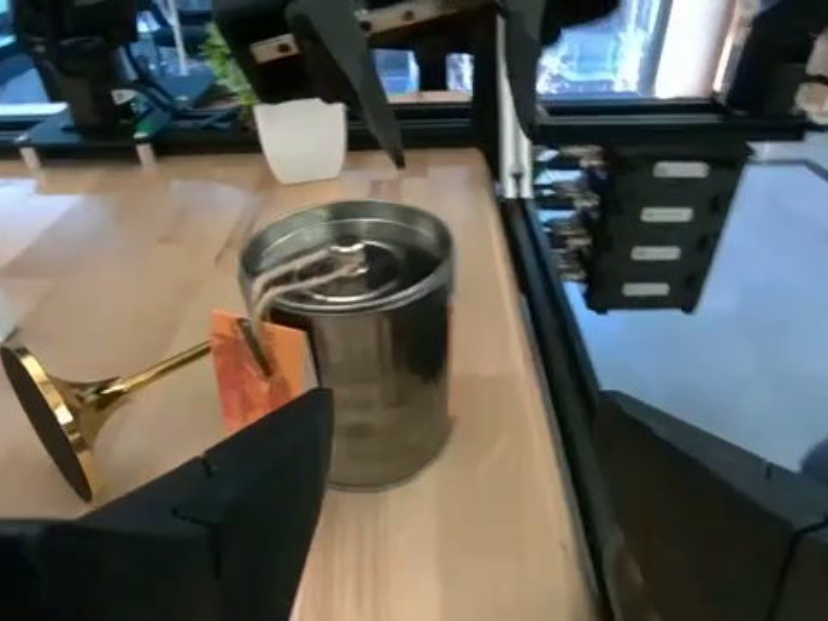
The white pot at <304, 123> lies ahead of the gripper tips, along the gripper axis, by 35 cm.
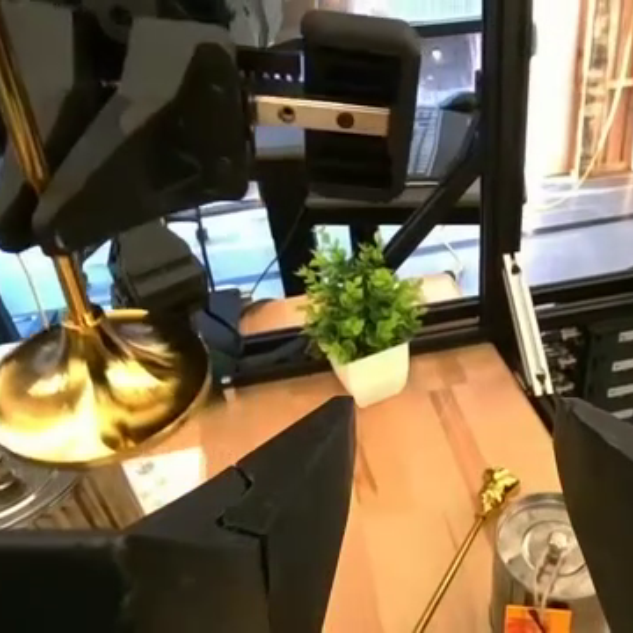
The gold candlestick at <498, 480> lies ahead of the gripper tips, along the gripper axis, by 30 cm.
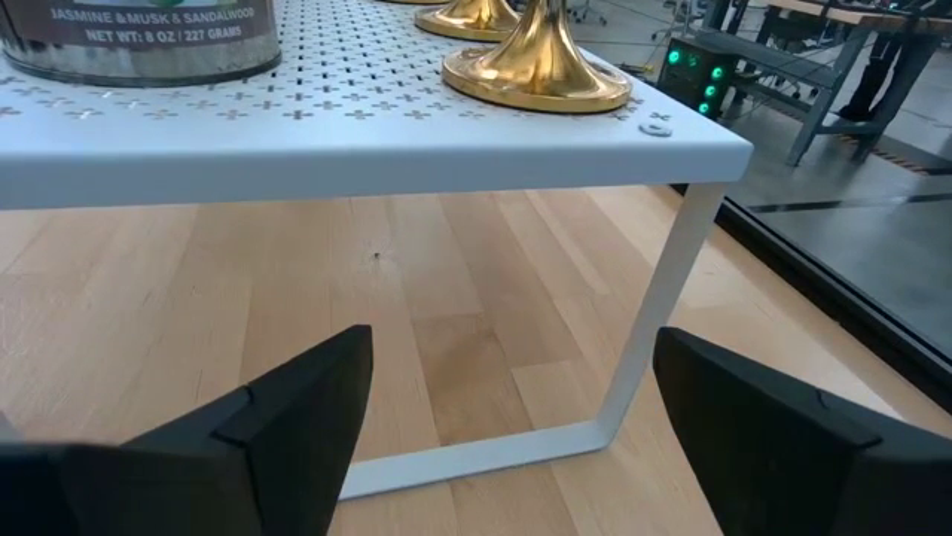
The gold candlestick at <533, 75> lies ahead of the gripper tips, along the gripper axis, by 6 cm.
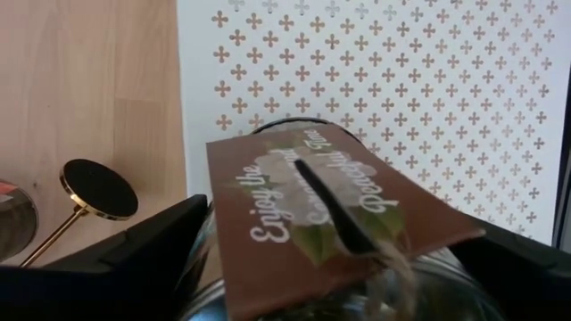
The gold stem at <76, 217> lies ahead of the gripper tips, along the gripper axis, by 12 cm.
